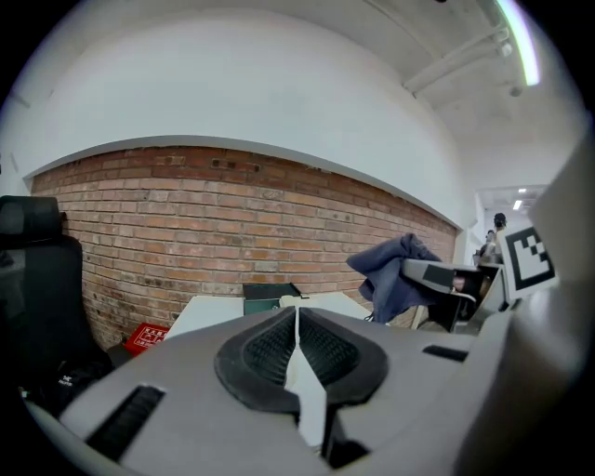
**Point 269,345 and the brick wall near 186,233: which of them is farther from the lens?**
brick wall near 186,233

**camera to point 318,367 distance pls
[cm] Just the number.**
7.7

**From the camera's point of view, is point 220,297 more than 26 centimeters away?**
Yes

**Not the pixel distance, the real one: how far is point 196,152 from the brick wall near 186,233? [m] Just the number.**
0.394

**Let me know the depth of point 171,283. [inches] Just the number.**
20.7

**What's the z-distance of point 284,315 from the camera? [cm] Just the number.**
9.2

